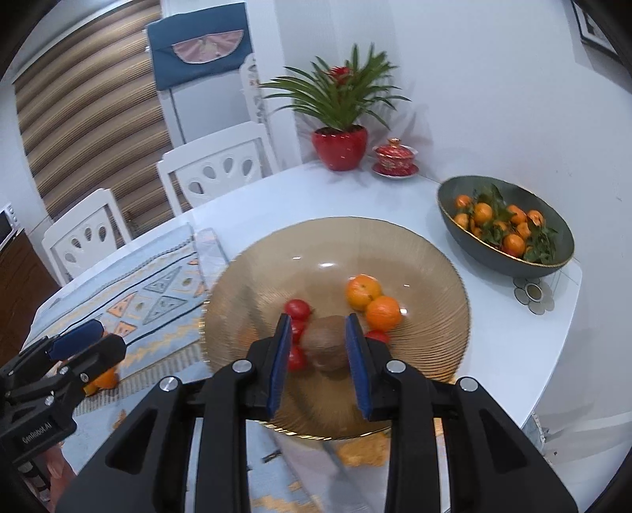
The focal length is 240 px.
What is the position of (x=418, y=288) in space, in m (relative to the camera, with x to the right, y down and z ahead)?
(0.123, 0.033, 0.273)

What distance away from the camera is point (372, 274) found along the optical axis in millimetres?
317

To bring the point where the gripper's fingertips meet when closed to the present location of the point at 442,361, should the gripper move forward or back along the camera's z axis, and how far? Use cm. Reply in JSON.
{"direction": "forward", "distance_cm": 5.2}

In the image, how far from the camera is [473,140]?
406 millimetres

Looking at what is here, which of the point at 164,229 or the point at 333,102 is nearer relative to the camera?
the point at 333,102

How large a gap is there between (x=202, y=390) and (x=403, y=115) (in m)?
0.685

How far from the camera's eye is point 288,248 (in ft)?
1.071

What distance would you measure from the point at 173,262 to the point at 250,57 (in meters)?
0.790

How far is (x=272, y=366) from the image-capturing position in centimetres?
8.0

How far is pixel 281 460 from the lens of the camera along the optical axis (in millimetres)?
162

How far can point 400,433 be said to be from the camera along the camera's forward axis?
0.047 metres

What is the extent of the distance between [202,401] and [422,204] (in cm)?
51.6

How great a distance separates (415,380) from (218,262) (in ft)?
1.249

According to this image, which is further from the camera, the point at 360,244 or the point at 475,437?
the point at 360,244

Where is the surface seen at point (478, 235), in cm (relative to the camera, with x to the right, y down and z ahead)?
(25.4, -4.0, 32.0)

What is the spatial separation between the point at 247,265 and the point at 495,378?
0.331 m

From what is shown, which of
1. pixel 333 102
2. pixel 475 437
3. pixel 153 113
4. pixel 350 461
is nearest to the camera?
pixel 475 437

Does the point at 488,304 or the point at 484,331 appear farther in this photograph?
the point at 488,304

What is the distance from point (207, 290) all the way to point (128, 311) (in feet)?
0.550

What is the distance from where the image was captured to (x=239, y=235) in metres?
0.467

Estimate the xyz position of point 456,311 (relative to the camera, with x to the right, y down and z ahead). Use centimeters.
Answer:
(13.7, 5.0, 20.6)

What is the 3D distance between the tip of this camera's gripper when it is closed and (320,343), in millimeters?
105

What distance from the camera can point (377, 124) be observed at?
623mm

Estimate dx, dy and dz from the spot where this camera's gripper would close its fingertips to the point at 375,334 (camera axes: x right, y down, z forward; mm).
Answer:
(62, 41, 114)

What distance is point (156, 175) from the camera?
144.7 centimetres

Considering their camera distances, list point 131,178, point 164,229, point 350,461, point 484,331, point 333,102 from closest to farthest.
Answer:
point 350,461 < point 484,331 < point 333,102 < point 164,229 < point 131,178

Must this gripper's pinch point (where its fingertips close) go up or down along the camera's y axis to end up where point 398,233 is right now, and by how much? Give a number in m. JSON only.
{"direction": "up", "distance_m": 0.071}
